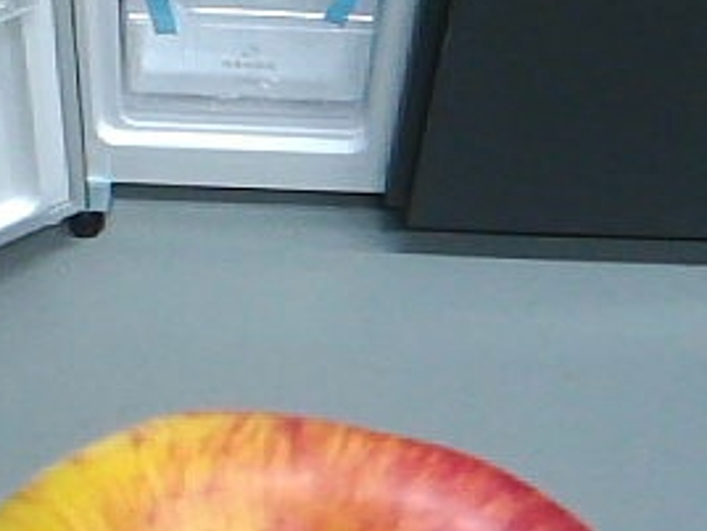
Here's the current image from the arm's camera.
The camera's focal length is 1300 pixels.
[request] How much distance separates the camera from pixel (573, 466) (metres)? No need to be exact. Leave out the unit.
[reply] 1.4
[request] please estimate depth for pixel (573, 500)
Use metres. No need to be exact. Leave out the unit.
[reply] 1.4
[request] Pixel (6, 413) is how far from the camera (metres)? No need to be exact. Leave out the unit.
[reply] 1.4
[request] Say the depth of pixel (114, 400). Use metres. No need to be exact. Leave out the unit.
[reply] 1.4
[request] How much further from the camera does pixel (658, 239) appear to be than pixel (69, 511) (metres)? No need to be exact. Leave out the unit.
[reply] 1.5
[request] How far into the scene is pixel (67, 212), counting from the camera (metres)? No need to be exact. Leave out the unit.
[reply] 1.5
